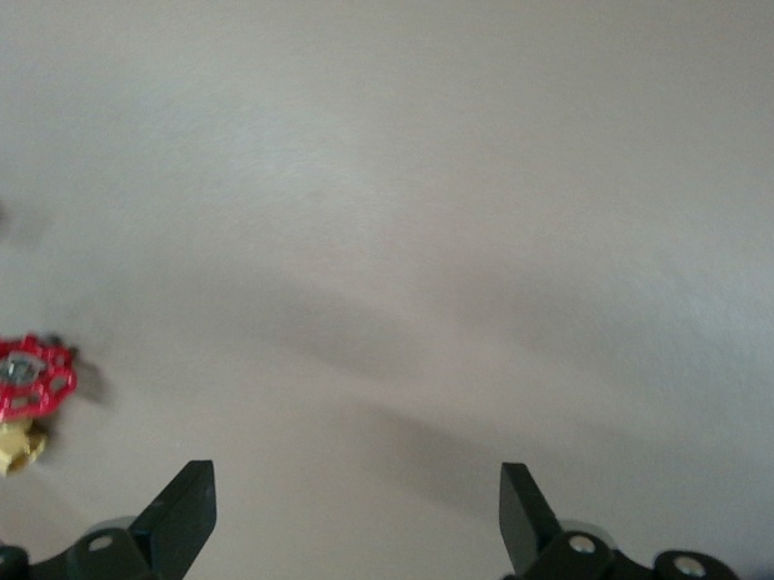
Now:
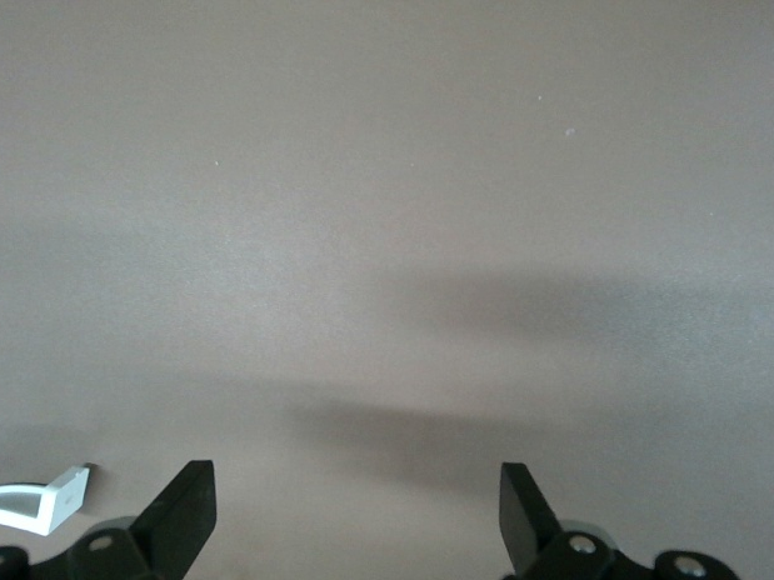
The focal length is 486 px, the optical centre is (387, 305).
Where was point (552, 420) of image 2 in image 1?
[431, 265]
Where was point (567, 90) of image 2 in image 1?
out of view
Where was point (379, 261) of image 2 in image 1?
[300, 55]
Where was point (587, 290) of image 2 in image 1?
[503, 137]
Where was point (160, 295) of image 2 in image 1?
[78, 39]
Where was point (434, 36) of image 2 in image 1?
out of view
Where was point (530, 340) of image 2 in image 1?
[432, 176]
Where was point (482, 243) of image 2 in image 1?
[408, 59]
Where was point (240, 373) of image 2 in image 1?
[142, 140]
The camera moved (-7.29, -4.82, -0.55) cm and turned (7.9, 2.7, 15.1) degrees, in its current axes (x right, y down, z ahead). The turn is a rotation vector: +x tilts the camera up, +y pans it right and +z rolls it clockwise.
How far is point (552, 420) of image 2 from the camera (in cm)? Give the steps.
In image 1: (431, 265)
Lens distortion: small
Corrected for the turn = (431, 265) rotated by (-7.9, -2.7, -15.1) degrees = (405, 324)
Parallax in x = 405 − 552 = -147 px
Pixels from centre = 405 − 387 = 18 px
Depth = (focal length × move right − pixels from centre × move ahead) ÷ parallax = (486 × (-7.29) − 18 × (-0.55)) ÷ (-147) = (-3542.94 − (-9.9)) ÷ (-147) = -3533.04 ÷ (-147) = 24.0 cm
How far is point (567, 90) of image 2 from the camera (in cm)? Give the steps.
In image 1: out of view, so can't triangulate
Depth by eye ≈ 23.4 cm
